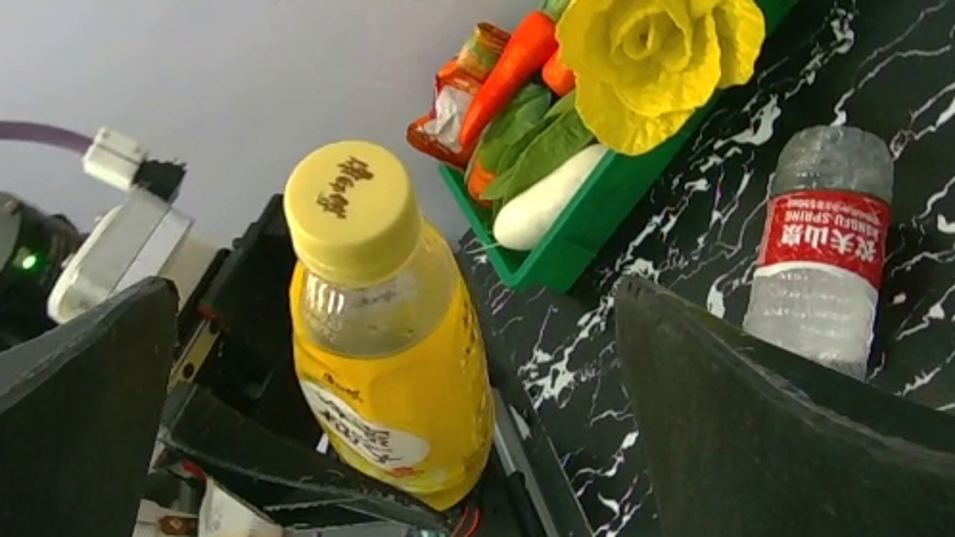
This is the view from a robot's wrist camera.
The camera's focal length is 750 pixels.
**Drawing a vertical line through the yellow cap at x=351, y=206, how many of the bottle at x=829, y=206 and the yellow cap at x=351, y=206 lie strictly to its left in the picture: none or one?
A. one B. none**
B.

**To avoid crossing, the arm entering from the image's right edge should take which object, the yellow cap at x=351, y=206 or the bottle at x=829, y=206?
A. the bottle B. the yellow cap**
A.

